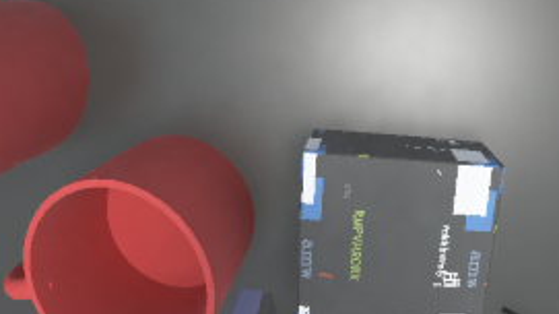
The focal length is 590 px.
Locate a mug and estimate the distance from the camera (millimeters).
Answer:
[137,257], 322 millimeters

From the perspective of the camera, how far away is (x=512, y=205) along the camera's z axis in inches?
11.39

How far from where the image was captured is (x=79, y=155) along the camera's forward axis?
1.045ft

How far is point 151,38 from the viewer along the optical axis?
11.75 inches

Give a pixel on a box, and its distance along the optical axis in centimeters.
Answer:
(395, 240), 24.6 centimeters

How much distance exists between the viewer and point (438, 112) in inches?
11.23

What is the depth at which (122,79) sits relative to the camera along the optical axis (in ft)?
1.002

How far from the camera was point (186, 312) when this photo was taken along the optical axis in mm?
287
